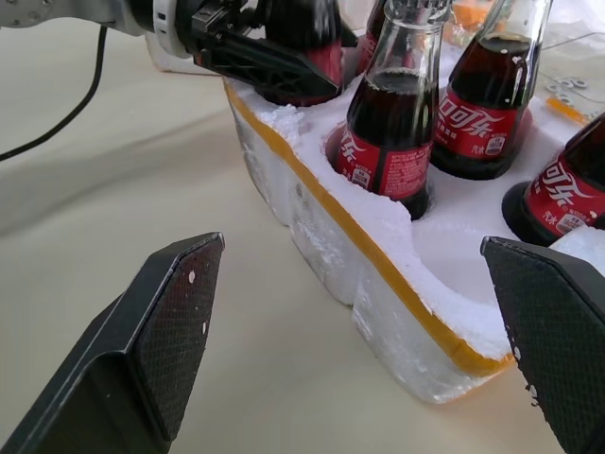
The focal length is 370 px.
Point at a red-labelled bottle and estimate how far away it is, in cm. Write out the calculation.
Pixel: (484, 103)
Edge pixels: (451, 75), (532, 95)
Size in pixels = √((532 - 451)² + (95 - 75)²) = 83 px
Physical size ≈ 4.6 cm
Distance = focal length · physical size / size in pixels = 370 · 4.6 / 83 = 20.5 cm
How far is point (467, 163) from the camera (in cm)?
23.0
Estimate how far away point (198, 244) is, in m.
0.087
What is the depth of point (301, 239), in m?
0.254
